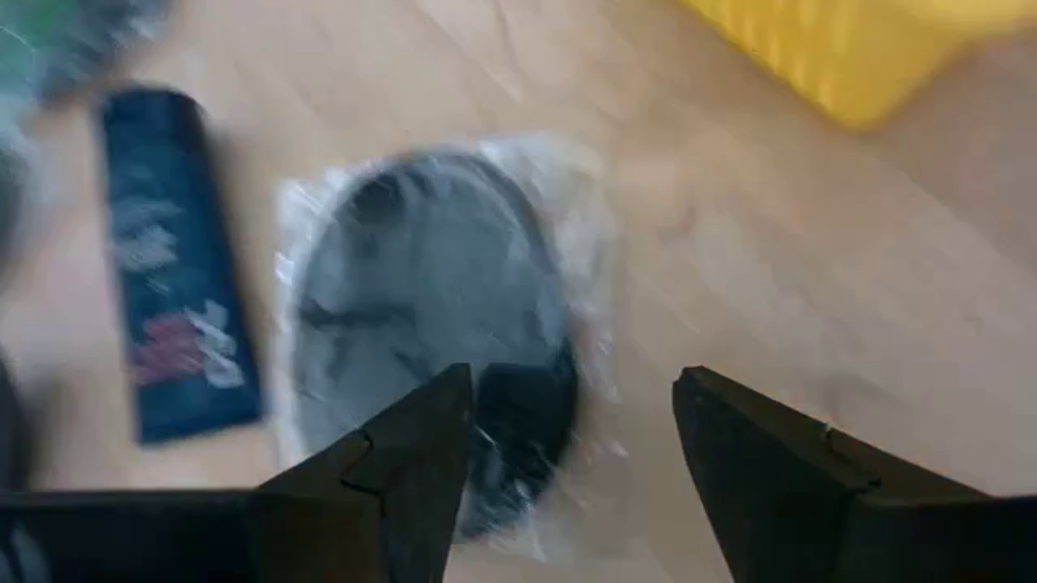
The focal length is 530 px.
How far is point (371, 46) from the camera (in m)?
0.162
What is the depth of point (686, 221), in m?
0.122
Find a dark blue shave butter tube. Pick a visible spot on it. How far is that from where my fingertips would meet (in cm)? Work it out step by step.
Where the fingertips would meet: at (572, 385), depth ~ 10.9 cm
Dark blue shave butter tube: at (185, 340), depth ~ 14.6 cm
Ahead = object depth - fingertip depth = 14.6 - 10.9 = 3.7 cm
Right of the fingertips ~ -10.5 cm
Down from the fingertips ~ -0.6 cm
Straight-line distance = sqrt(ahead**2 + right**2 + down**2) = sqrt(3.7**2 + (-10.5)**2 + (-0.6)**2) = 11.1 cm
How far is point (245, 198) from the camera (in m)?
0.165
